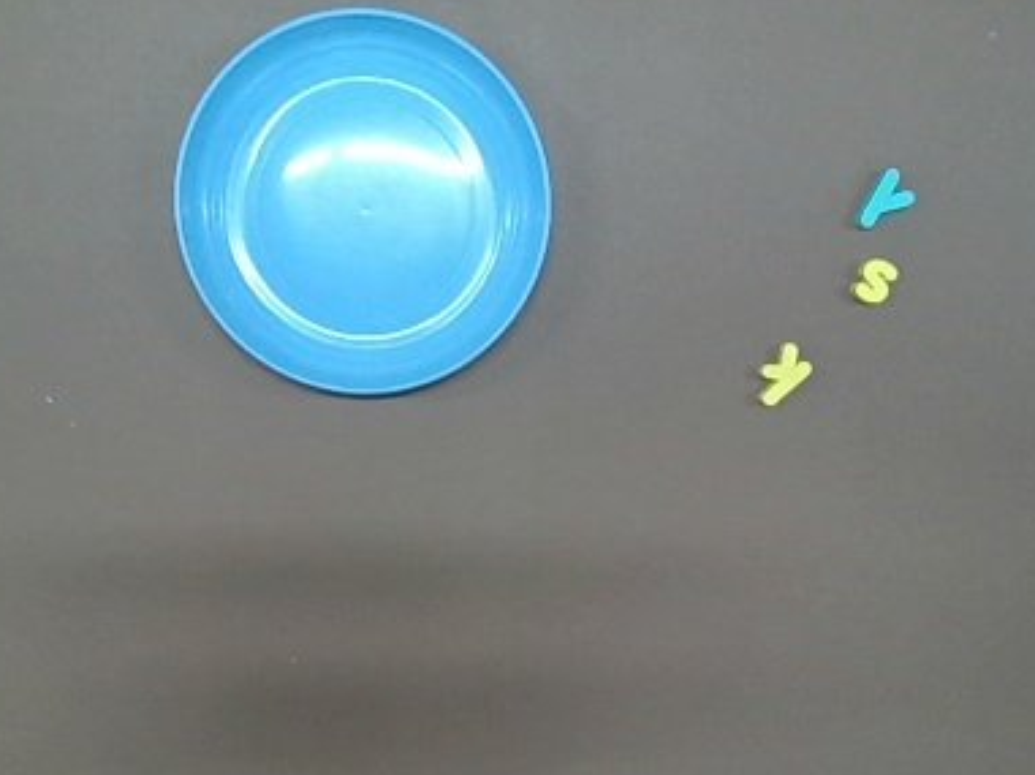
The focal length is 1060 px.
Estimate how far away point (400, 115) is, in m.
0.565
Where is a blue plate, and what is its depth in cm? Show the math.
Position in the image: (365, 172)
Edge pixels: (362, 12), (362, 392)
Size in the image = 392 - 12 = 380 px
Physical size ≈ 19.8 cm
Distance from the camera = focal length * physical size / size in the image = 1060 * 19.8 / 380 = 55.2 cm
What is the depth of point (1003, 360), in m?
0.611
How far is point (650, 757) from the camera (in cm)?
64.5
